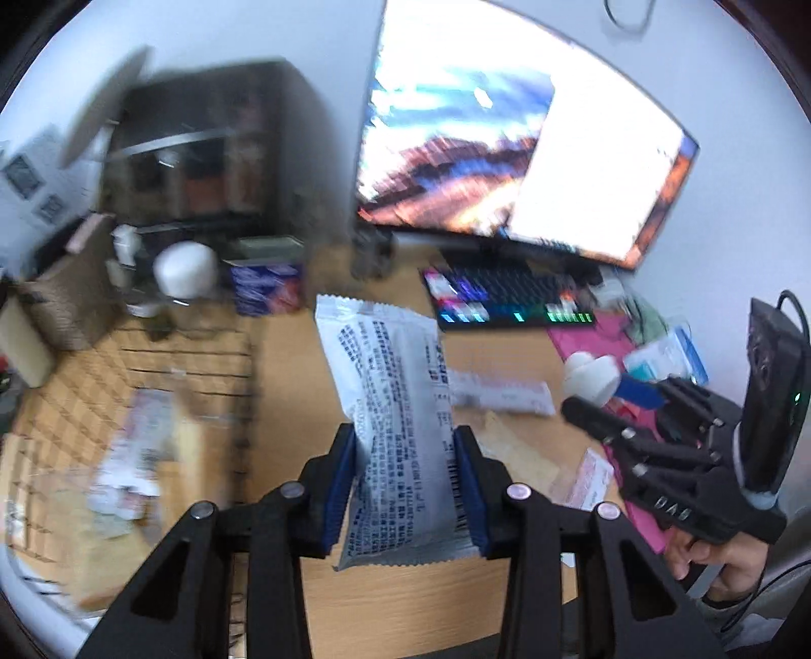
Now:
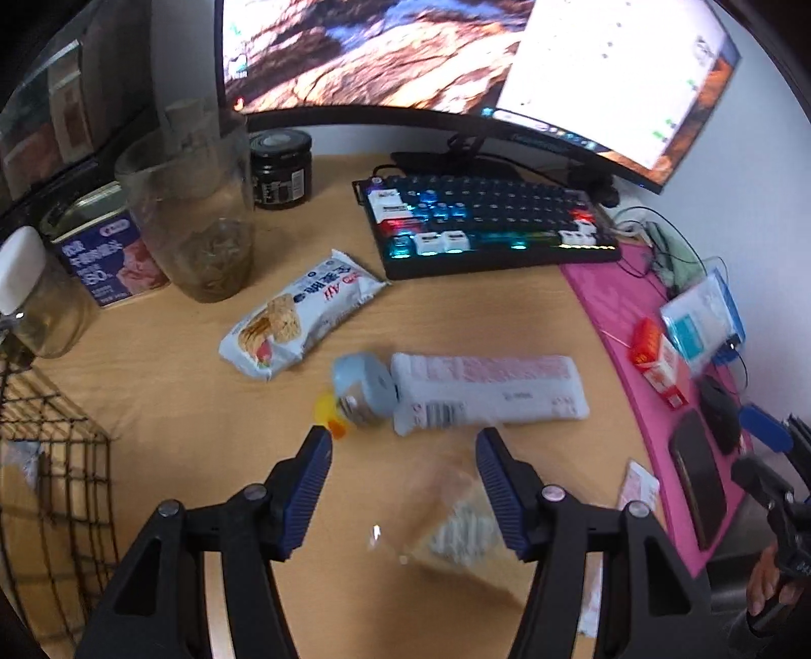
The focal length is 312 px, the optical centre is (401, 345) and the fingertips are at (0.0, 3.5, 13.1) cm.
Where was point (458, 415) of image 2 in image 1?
[475, 401]
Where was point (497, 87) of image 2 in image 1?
[508, 217]
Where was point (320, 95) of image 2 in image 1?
[410, 218]
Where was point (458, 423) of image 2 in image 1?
[475, 406]
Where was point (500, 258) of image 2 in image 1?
[506, 324]
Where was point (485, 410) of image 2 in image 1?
[490, 401]
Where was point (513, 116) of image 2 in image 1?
[518, 236]
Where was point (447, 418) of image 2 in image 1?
[468, 402]
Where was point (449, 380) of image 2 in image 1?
[471, 384]
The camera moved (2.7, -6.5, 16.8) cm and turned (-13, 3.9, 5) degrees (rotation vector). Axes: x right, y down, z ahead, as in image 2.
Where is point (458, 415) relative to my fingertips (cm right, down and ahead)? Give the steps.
Match in image 1: (475, 401)
Lens distortion: small
With the camera's turn undone = (475, 401) rotated by (13, -3.9, -5) degrees = (453, 324)
Disparity in y = 324 - 415 = -91 px
Pixels from centre = 324 - 345 = -21 px
Depth = (focal length × move down - pixels from centre × move ahead) / disparity = (312 × (-6.5) - (-21) × 16.8) / (-91) = (-2028 - (-352.8)) / (-91) = -1675.2 / (-91) = 18.4 cm
Right of the camera ≈ 3.5 cm
Down from the camera ≈ 4.3 cm
From the fingertips = (right, down, depth) - fingertips = (3.5, 4.3, 18.4) - (0.0, 3.5, 13.1) = (3.5, 0.8, 5.3) cm
Would closing now pinch that exact spot? no
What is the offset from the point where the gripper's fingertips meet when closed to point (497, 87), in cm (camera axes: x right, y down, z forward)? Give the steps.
Match in image 1: (508, 217)
Lens distortion: too large to triangulate
Depth ≈ 17.7 cm
Right of the camera ≈ 7.7 cm
Down from the camera ≈ -20.7 cm
From the fingertips = (right, down, depth) - fingertips = (7.7, -20.7, 17.7) - (0.0, 3.5, 13.1) = (7.7, -24.2, 4.6) cm
Would closing now pinch that exact spot? no
